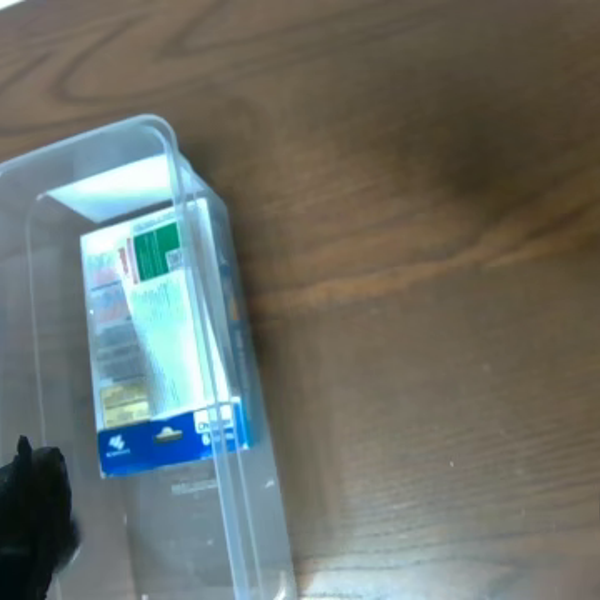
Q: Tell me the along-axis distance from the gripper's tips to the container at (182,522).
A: 19 centimeters.
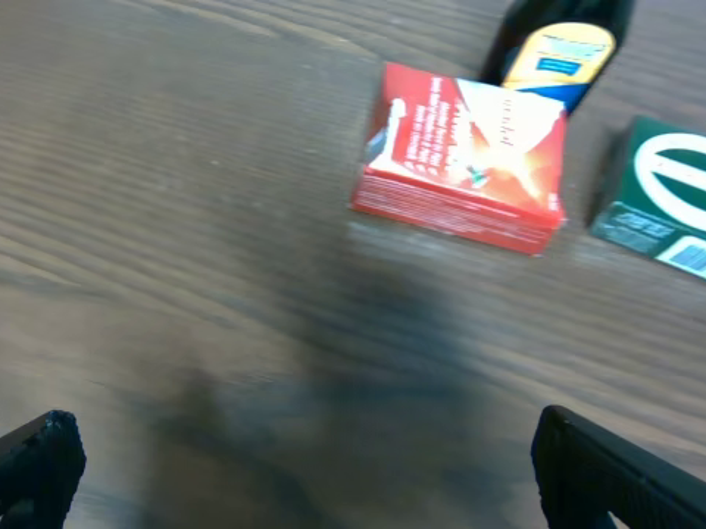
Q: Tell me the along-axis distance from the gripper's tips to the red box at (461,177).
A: 12 centimeters.
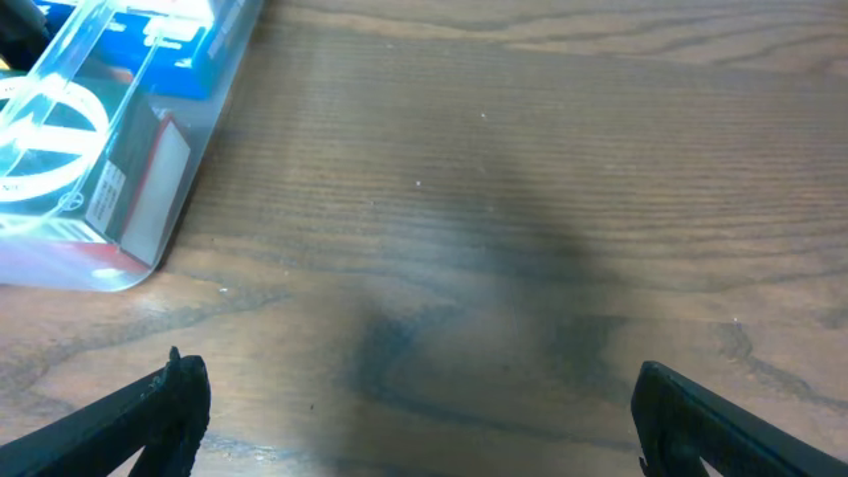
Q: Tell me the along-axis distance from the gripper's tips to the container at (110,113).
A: 10 centimeters.
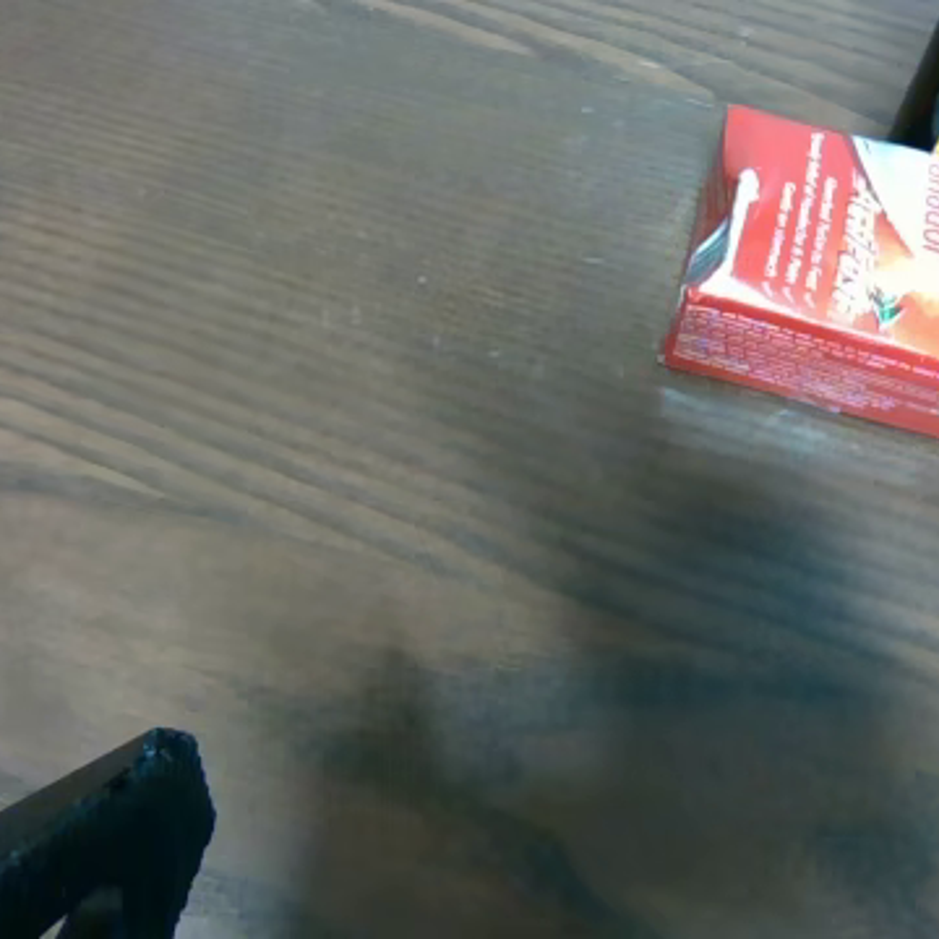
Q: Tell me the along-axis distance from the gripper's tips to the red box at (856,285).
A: 13 centimeters.
